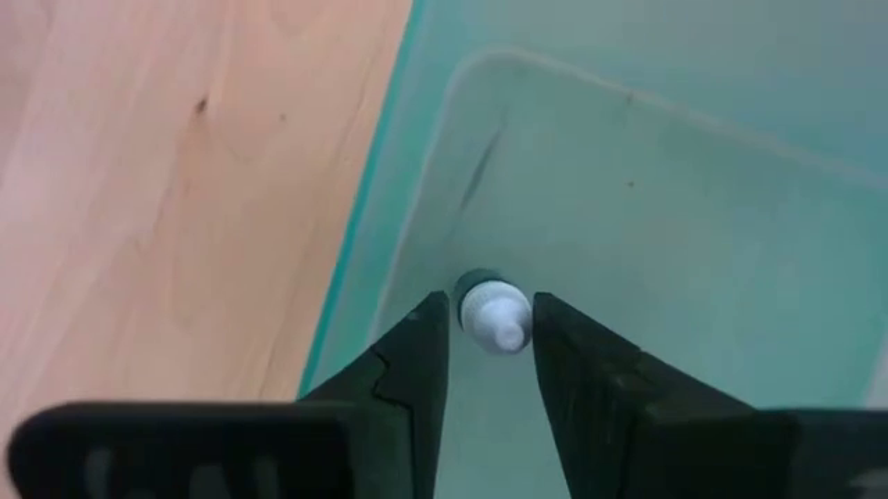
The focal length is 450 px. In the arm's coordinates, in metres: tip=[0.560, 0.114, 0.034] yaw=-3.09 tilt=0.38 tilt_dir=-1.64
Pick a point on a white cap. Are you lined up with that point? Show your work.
White cap: pixel (493, 318)
Spot straight below the gripper: (485, 326)
Offset right in the picture ~ 0.002 m
Offset up in the picture ~ 0.002 m
Picture right, in the arm's axes = (cos(yaw), sin(yaw)) = (cos(-3.09), sin(-3.09)) = (-0.999, -0.052)
Picture up, in the arm's axes = (-sin(yaw), cos(yaw)) = (0.052, -0.999)
Move = offset right * picture right + offset up * picture up = 0.002 * (-0.999, -0.052) + 0.002 * (0.052, -0.999) = (-0.002, -0.002) m
Target = tip + move = (0.560, 0.114) + (-0.002, -0.002) = (0.558, 0.112) m
Distance to move = sqrt((-0.002)**2 + (-0.002)**2) = 0.003 m
Lined up (within 0.02 m)? 0.003 < 0.02, so yes
